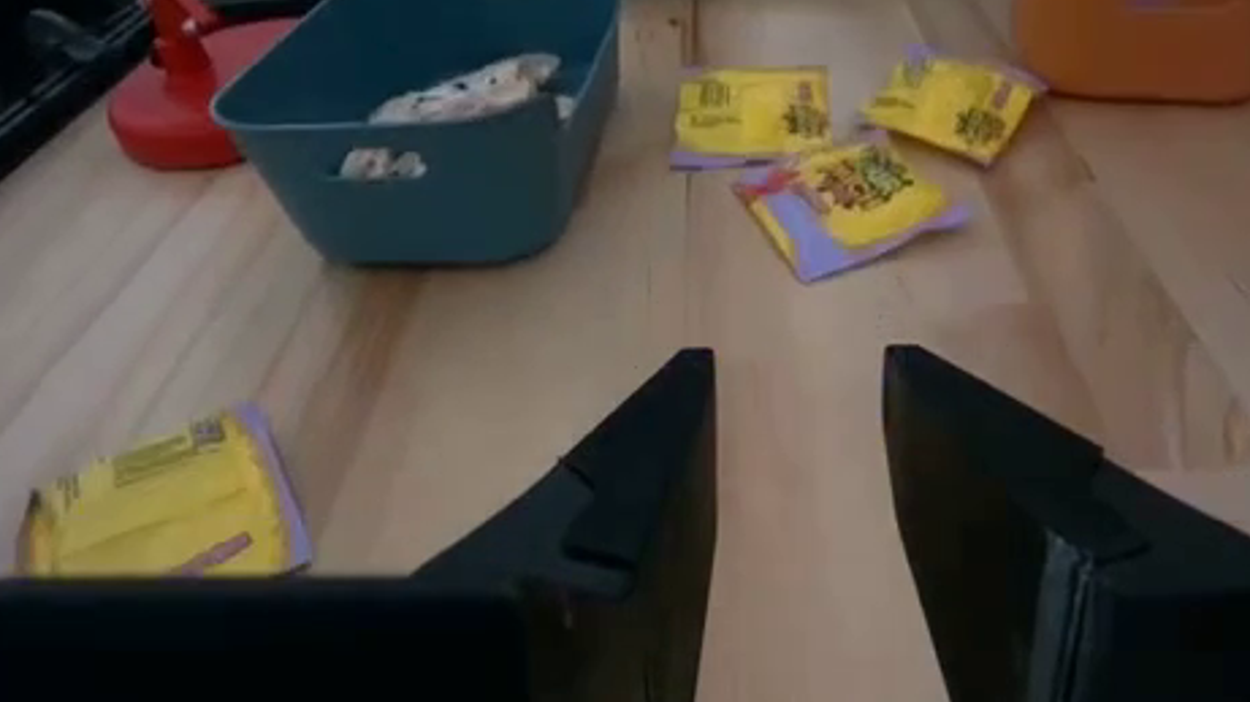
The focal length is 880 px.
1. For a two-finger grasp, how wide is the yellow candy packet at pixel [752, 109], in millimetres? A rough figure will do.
about 77 mm
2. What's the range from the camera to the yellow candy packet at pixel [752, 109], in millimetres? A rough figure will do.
about 450 mm
